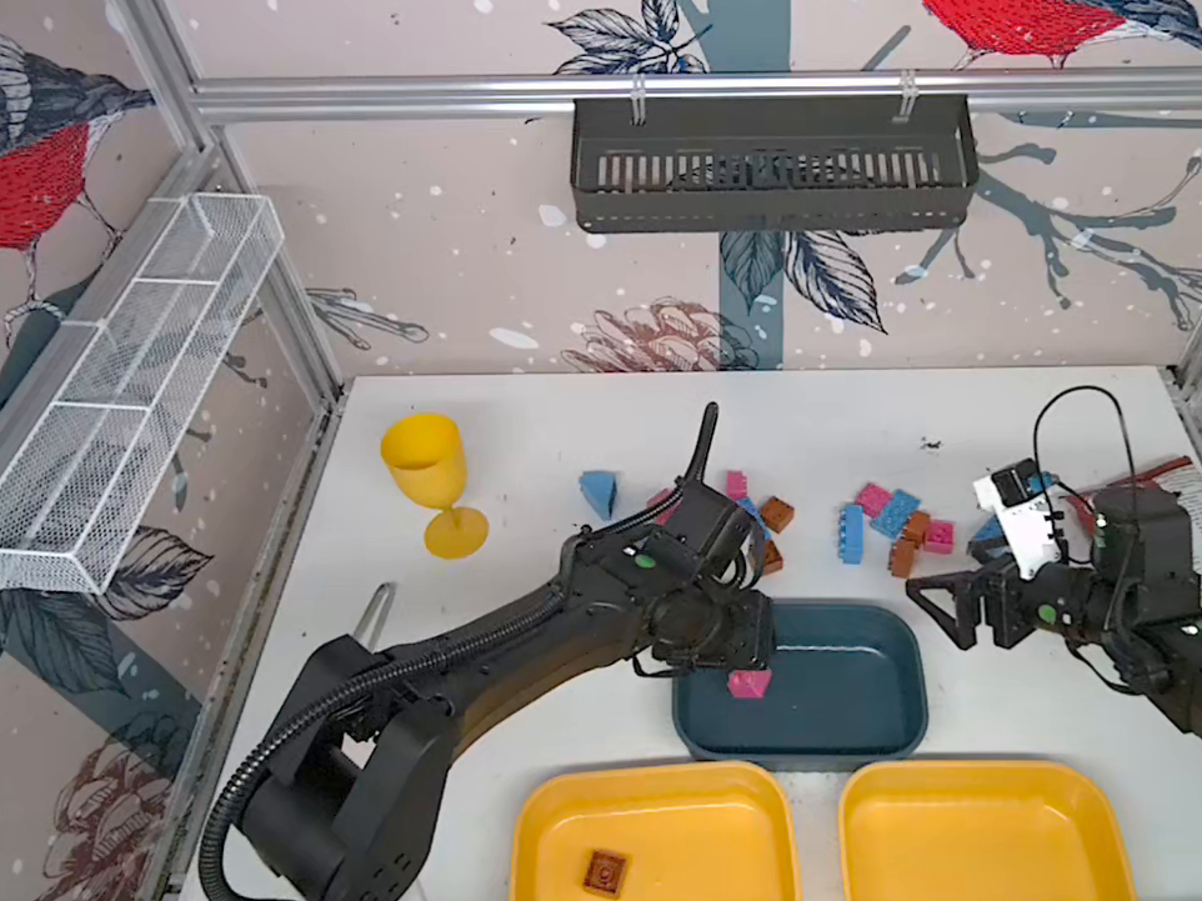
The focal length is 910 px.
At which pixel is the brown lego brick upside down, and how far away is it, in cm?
(604, 872), 81.2 cm
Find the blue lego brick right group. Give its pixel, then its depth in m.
(900, 505), 1.106 m
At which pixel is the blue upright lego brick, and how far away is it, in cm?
(852, 531), 106.2 cm
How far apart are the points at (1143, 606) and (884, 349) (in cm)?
66.5
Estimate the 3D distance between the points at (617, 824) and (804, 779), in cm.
18.3
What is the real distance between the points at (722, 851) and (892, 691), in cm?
23.4
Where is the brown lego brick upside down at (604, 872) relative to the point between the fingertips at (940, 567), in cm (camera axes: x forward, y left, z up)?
-3.2, 30.9, -26.9
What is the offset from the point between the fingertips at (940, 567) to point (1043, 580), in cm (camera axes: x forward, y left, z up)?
-10.2, -5.9, 0.2
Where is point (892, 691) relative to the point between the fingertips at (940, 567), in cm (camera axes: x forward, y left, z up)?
8.9, 2.7, -13.8
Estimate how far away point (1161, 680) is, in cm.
61.6
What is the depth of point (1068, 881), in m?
0.819
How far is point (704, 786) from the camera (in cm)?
85.2
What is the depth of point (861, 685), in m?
0.943
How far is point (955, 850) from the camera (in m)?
0.850
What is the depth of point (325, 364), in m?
1.255
